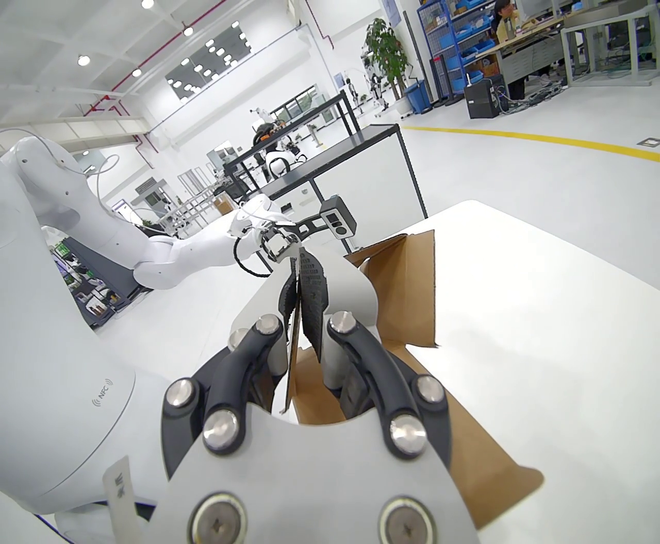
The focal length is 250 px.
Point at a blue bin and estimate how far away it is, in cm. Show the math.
Location: (418, 97)
Opposite edges: (413, 85), (426, 109)
Span in pixels = √((426 - 413)² + (109 - 85)²) = 27 px
Real span ≈ 55.8 cm
Depth = focal length · real span / span in pixels = 250 · 55.8 / 27 = 516.7 cm
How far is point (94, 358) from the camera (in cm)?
33.4
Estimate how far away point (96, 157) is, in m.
5.361
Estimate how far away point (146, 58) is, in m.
4.681
